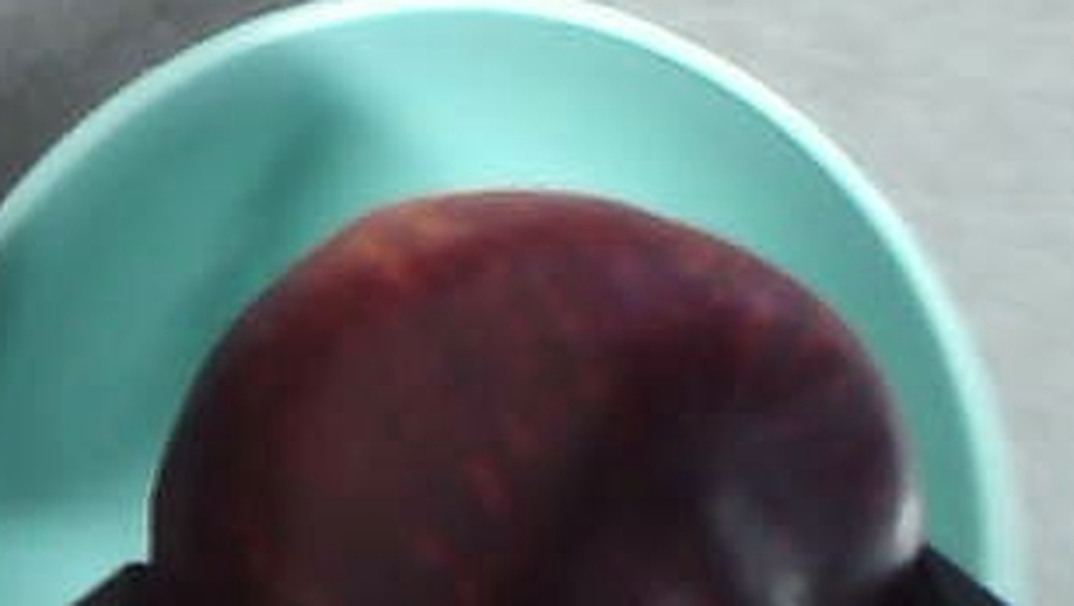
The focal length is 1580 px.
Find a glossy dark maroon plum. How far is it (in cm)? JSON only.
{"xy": [537, 513], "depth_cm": 10.0}
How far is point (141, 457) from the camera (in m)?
0.205
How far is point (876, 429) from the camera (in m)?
0.116
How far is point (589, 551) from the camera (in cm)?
10.0
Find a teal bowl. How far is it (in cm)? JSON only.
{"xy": [313, 113], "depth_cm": 18.8}
